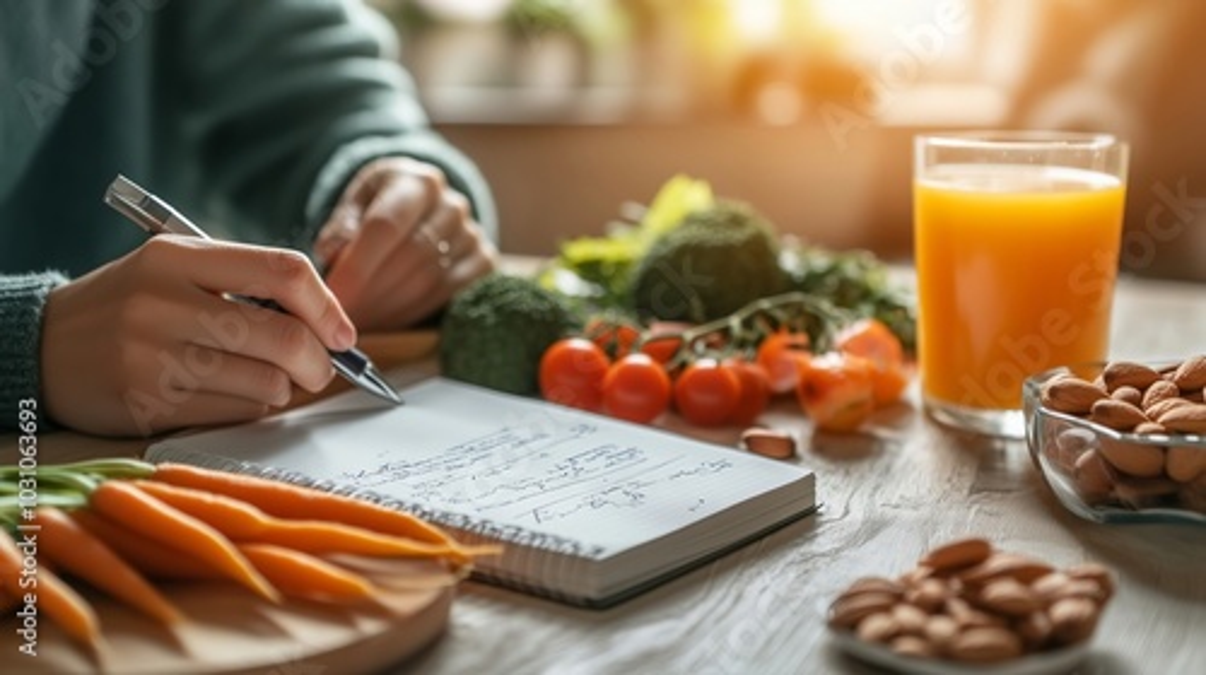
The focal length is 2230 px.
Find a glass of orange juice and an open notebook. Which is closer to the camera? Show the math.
Glass of orange juice: pixel (1011, 263), depth: about 78.4 cm
Open notebook: pixel (524, 483), depth: about 67.9 cm
Comparison: 67.9 < 78.4
Closer: open notebook
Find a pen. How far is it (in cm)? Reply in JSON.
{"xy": [182, 225], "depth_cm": 76.2}
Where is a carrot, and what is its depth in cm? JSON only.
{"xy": [285, 529], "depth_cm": 61.0}
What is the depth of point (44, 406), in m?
0.766
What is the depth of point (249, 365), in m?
0.745
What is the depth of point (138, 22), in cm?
105.3
